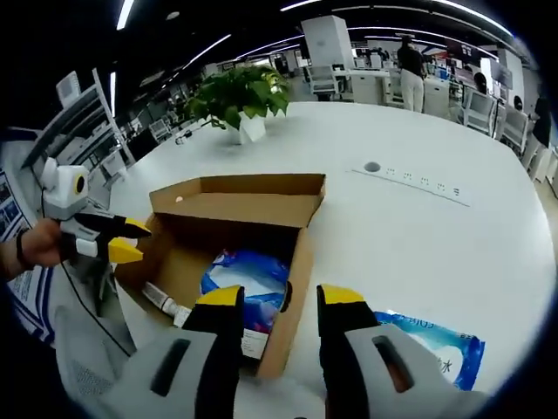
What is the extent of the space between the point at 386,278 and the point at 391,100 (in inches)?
113.31

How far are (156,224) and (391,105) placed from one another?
304.0cm

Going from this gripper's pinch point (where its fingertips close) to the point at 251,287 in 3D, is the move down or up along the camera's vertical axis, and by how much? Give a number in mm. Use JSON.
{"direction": "down", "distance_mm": 34}

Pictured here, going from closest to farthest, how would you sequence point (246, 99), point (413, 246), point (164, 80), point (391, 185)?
point (413, 246) → point (391, 185) → point (246, 99) → point (164, 80)

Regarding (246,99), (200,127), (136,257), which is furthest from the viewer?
(200,127)

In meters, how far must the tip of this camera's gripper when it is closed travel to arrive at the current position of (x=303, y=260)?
0.058

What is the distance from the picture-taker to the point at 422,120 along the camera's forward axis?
0.514 m

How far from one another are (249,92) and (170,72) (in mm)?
6646

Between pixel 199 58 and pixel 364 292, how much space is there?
7251mm

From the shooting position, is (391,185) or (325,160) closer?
(391,185)

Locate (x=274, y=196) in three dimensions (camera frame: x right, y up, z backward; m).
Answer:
(-0.010, 0.017, -0.336)

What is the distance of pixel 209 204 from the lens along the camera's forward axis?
309mm

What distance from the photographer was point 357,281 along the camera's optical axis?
0.213m

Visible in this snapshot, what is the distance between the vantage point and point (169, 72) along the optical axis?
413.1cm

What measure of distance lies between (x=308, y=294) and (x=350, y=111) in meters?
0.756

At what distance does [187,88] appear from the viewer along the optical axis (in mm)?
4811

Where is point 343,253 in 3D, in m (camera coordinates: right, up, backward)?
(0.092, -0.068, -0.250)

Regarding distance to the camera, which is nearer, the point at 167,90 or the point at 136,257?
the point at 136,257

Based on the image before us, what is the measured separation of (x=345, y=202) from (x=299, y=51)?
6.136 metres

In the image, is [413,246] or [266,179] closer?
[413,246]

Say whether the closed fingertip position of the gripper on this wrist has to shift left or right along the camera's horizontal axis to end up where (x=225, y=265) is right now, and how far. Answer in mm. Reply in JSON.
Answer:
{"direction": "left", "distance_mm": 81}

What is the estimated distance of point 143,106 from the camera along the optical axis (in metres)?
4.274

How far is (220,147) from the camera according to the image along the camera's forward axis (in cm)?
70.2

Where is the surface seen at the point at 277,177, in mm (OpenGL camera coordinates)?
(-4, 54, -345)

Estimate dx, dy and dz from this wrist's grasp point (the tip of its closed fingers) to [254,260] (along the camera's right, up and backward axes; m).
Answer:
(-0.043, -0.011, -0.089)

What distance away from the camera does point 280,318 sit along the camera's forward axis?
12.9cm

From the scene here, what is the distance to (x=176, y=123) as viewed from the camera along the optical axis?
14.993 ft
